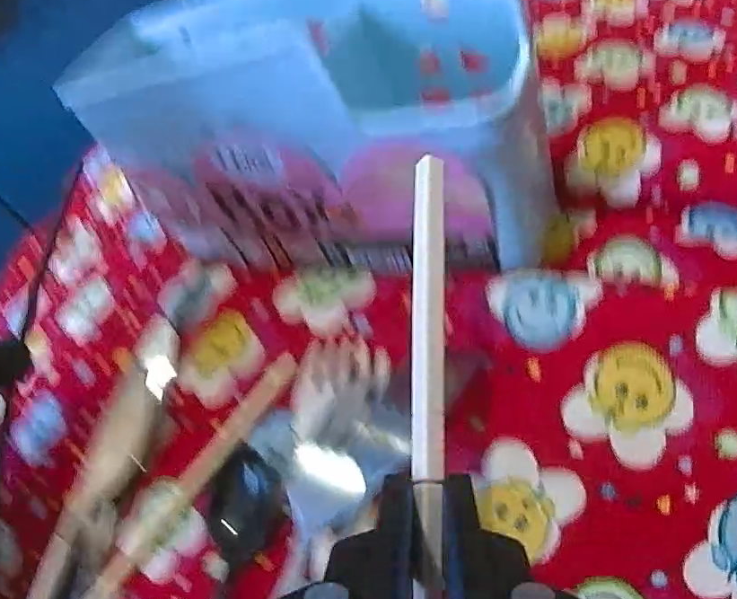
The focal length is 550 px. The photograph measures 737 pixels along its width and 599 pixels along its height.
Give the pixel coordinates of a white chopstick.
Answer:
(428,312)

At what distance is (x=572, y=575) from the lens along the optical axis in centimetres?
13.0

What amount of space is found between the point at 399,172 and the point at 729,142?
145 mm

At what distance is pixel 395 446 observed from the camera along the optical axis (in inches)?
6.70

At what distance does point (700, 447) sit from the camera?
135mm

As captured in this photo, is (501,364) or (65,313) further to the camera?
(65,313)

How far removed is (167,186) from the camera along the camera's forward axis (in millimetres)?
239

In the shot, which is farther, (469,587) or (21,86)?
(21,86)

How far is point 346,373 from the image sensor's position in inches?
7.67

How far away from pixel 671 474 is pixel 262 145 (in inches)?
6.88

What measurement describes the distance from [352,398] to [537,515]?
7.4cm

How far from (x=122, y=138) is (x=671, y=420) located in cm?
24.3

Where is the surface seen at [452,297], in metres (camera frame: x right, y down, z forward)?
(0.031, -0.001, 0.200)

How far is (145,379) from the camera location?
238 millimetres

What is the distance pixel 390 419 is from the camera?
17.6 centimetres

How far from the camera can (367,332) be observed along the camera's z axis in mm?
209

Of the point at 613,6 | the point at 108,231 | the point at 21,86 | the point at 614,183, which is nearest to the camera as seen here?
the point at 614,183

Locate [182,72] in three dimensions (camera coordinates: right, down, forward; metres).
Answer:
(-0.066, -0.080, 0.175)
